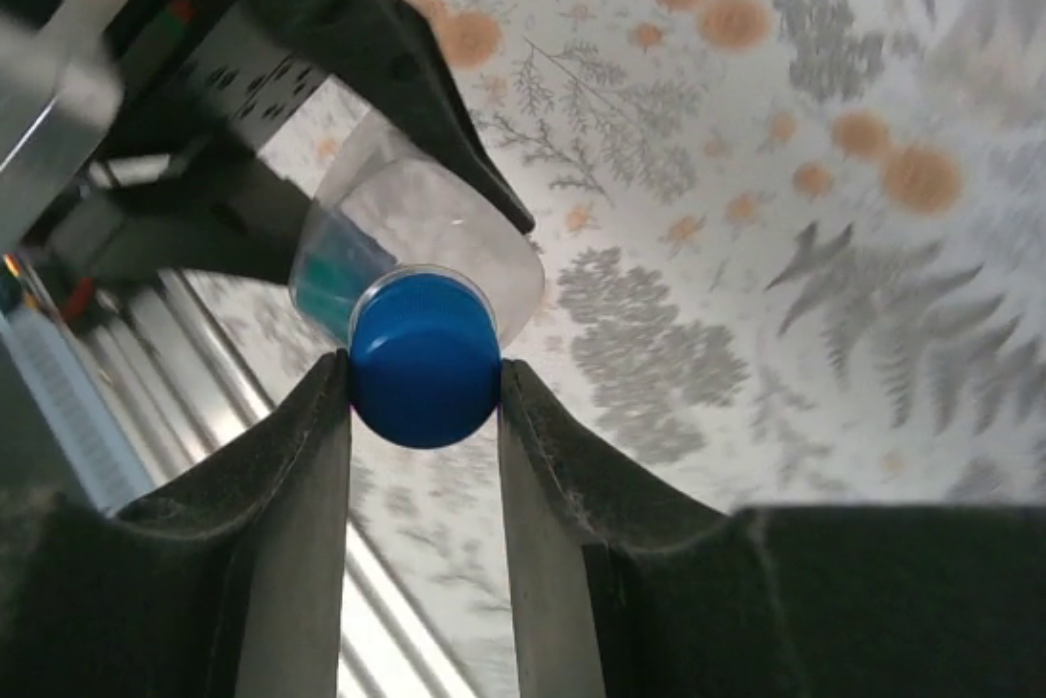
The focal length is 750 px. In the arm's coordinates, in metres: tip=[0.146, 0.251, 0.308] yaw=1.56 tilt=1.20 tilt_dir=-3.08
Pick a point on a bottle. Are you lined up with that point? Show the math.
Bottle: at (415, 276)
Going straight down, the gripper lands at: (429, 370)
Offset right in the image ≈ -0.002 m
Offset up in the image ≈ 0.018 m
Image right, in the arm's axes = (cos(yaw), sin(yaw)) = (cos(1.56), sin(1.56)) = (0.011, 1.000)
Image up, in the arm's axes = (-sin(yaw), cos(yaw)) = (-1.000, 0.011)
Move = offset right * image right + offset up * image up = -0.002 * (0.011, 1.000) + 0.018 * (-1.000, 0.011) = (-0.018, -0.002) m
New position = tip + move = (0.146, 0.251) + (-0.018, -0.002) = (0.128, 0.249) m
Distance to move = sqrt((-0.018)^2 + (-0.002)^2) = 0.018 m
Lined up (within 0.02 m)? 0.018 < 0.02, so yes
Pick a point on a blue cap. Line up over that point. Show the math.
Blue cap: at (423, 349)
Going straight down, the gripper lands at: (429, 370)
Offset right in the image ≈ 0.002 m
Offset up in the image ≈ 0.001 m
Image right, in the arm's axes = (cos(yaw), sin(yaw)) = (cos(1.56), sin(1.56)) = (0.011, 1.000)
Image up, in the arm's axes = (-sin(yaw), cos(yaw)) = (-1.000, 0.011)
Move = offset right * image right + offset up * image up = 0.002 * (0.011, 1.000) + 0.001 * (-1.000, 0.011) = (-0.001, 0.002) m
New position = tip + move = (0.146, 0.251) + (-0.001, 0.002) = (0.145, 0.253) m
Distance to move = sqrt((-0.001)^2 + 0.002^2) = 0.002 m
Lined up before the move (within 0.02 m)? 0.002 < 0.02, so yes
